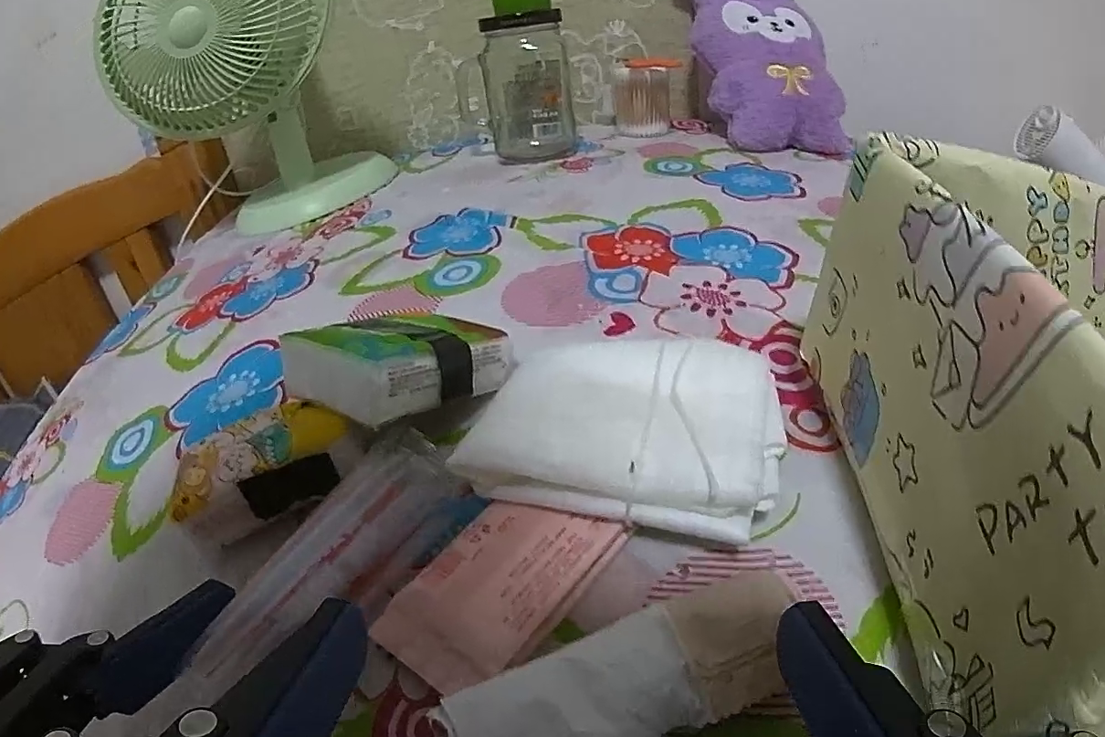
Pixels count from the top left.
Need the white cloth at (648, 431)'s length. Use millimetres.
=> 87 millimetres
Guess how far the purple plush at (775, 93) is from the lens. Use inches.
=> 16 inches
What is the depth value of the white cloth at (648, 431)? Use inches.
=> 6 inches
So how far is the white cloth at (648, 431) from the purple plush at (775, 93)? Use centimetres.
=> 43 centimetres
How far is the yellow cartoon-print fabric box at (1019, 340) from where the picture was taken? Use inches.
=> 3 inches
